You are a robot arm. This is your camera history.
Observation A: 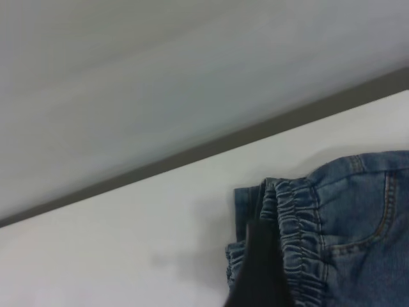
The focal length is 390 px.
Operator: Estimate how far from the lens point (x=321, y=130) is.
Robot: 432 mm
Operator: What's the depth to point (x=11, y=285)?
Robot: 421 mm
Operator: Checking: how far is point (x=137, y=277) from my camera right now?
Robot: 415 mm
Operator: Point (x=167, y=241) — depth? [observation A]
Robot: 423 mm
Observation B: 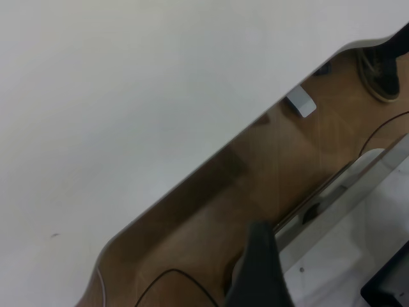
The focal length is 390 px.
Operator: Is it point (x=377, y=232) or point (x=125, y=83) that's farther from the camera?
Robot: point (x=377, y=232)
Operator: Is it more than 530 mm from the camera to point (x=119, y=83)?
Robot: no
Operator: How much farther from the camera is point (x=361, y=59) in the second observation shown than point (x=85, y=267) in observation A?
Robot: 925 mm
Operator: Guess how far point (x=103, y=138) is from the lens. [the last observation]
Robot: 364 mm
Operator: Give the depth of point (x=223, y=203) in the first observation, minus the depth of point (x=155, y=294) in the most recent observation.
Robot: -660 mm
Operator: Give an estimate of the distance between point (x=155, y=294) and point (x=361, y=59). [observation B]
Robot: 1009 mm
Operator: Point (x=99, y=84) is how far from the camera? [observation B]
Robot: 378 mm
